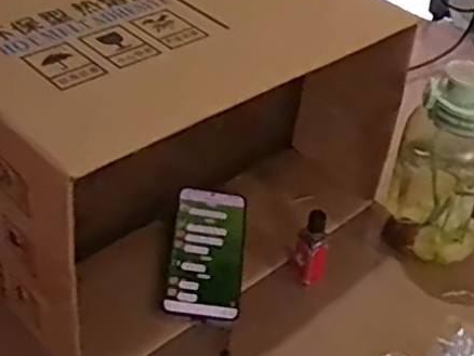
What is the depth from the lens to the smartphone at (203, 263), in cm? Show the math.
Edge pixels: (213, 190), (199, 319)
Actual size across the line of sight ~ 13.2 cm
Size in the image = sqrt((213 - 199)**2 + (319 - 190)**2) = 130 px
Focal length ~ 710 px
Distance from the camera = focal length * actual size / size in the image = 710 * 13.2 / 130 = 72.1 cm
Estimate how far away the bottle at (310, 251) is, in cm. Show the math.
Edge pixels: (318, 208), (305, 285)
Actual size across the line of sight ~ 7.9 cm
Size in the image = sqrt((318 - 305)**2 + (285 - 208)**2) = 78 px
Distance from the camera = focal length * actual size / size in the image = 710 * 7.9 / 78 = 71.9 cm
